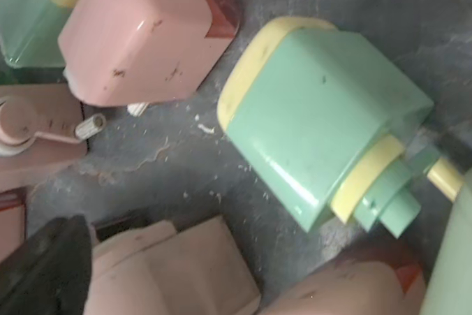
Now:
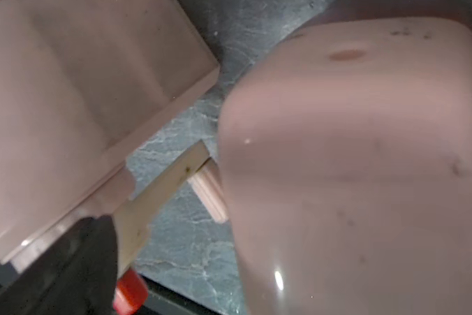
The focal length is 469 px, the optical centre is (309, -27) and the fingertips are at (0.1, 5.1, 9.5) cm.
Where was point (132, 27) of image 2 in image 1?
[204, 267]
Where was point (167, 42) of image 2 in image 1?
[225, 277]
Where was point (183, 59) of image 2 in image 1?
[234, 290]
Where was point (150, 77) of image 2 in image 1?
[211, 303]
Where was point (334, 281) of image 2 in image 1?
out of view
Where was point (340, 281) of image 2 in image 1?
out of view
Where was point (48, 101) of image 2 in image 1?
out of view
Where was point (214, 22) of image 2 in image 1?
[259, 260]
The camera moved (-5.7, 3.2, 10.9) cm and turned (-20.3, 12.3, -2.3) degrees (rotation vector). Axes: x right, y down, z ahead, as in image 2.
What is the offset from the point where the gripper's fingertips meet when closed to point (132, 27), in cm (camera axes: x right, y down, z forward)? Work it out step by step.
Match in image 1: (204, 267)
Lens distortion: small, but non-square pixels can throw off triangulation
Depth by eye ≈ 14.9 cm
Right of the camera = (x − centre x) × depth / focal length = (132 − 309) × 14.9 / 469 = -5.6 cm
Down from the camera = (y − centre y) × depth / focal length = (27 − (-27)) × 14.9 / 469 = 1.7 cm
Offset = (right, down, depth) − fingertips = (-5.6, 1.7, 14.9) − (0.1, 5.1, 9.5) = (-5.7, -3.4, 5.4) cm
Between the fingers? no
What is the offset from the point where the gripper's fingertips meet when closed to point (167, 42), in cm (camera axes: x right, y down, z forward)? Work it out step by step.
Match in image 1: (225, 277)
Lens distortion: small, but non-square pixels can throw off triangulation
Depth by eye ≈ 15.8 cm
Right of the camera = (x − centre x) × depth / focal length = (167 − 309) × 15.8 / 469 = -4.8 cm
Down from the camera = (y − centre y) × depth / focal length = (42 − (-27)) × 15.8 / 469 = 2.3 cm
Offset = (right, down, depth) − fingertips = (-4.8, 2.3, 15.8) − (0.1, 5.1, 9.5) = (-4.9, -2.8, 6.3) cm
Between the fingers? no
